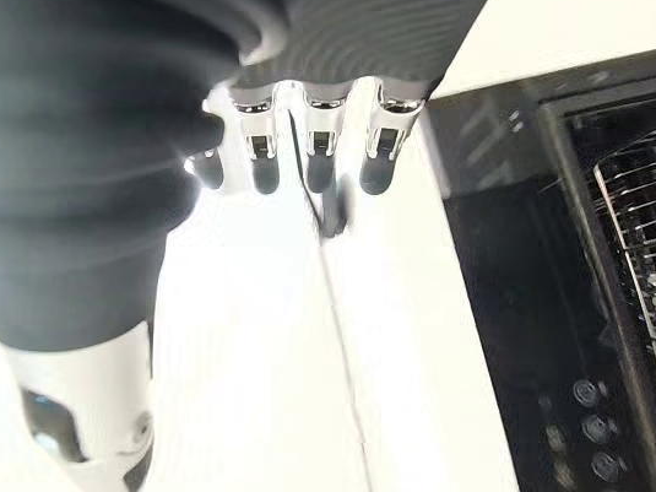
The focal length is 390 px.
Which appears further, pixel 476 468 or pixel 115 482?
pixel 476 468

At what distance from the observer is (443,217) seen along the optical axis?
0.287 metres

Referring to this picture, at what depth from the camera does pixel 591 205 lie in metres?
0.339

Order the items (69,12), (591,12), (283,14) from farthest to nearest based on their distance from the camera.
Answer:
1. (591,12)
2. (283,14)
3. (69,12)

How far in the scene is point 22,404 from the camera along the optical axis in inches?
2.50

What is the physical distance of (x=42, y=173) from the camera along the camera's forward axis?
4.8 cm

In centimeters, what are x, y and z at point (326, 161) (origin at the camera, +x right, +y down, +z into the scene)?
(-0.1, -3.7, 17.0)

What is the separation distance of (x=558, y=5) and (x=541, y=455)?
364 mm

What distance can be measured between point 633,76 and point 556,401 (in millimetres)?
272

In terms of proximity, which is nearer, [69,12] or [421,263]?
[69,12]

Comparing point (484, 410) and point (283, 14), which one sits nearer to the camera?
point (283, 14)

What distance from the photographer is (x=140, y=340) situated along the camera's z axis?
0.223 feet

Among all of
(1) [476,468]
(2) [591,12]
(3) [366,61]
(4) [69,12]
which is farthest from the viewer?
(2) [591,12]

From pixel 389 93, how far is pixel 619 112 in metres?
0.328

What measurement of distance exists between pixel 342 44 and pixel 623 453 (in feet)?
1.218

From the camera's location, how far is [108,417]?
0.066 metres

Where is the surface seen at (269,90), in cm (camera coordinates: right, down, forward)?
(-1.9, -4.9, 12.1)

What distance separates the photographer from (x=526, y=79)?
343 millimetres

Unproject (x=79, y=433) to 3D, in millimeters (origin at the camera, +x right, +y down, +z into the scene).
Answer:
(-44, 33, 65)

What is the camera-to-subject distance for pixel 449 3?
0.250ft

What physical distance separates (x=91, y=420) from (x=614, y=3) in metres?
0.471

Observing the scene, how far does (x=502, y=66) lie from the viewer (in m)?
0.342
